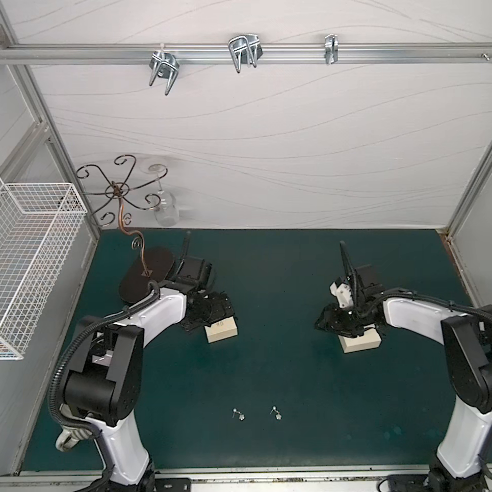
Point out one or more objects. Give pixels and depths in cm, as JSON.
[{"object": "black metal jewelry stand", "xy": [118, 189], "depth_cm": 88.4}, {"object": "aluminium crossbar rail", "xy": [1, 53], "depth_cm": 78.3}, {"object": "clear glass cup", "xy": [167, 213], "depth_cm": 101.5}]
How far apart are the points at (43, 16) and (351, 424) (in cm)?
111.8
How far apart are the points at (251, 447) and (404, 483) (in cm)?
32.4
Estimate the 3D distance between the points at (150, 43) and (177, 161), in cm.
31.4
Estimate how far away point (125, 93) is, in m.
0.922
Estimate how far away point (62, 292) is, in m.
1.047
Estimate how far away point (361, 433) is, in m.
0.838
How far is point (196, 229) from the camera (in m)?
1.269
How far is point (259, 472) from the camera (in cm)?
78.6
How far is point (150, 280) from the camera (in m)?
1.102
